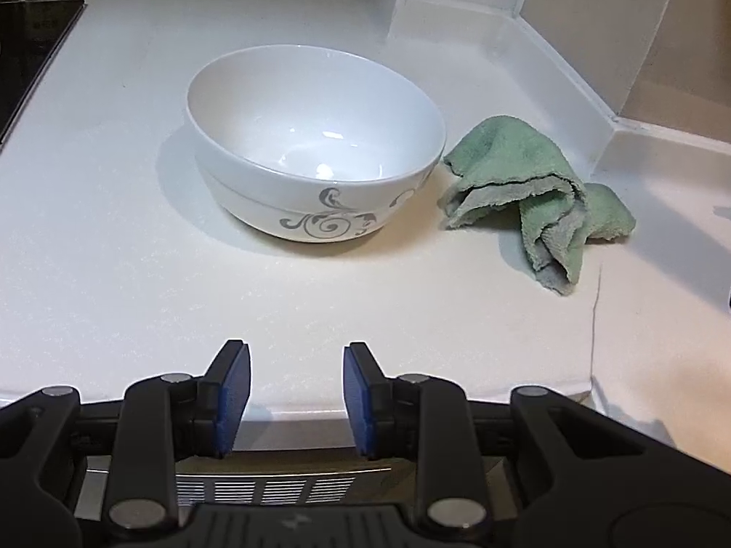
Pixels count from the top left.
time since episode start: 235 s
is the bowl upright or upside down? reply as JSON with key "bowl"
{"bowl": "upright"}

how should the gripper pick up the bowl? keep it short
Grip the rim gently, keep it level.

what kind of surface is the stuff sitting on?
It's all on a white countertop.

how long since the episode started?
235 s

How wide is the white bowl seen at (316,143), so I know how far to open the claw (inches)? Answer in JSON.
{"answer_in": 5.8}

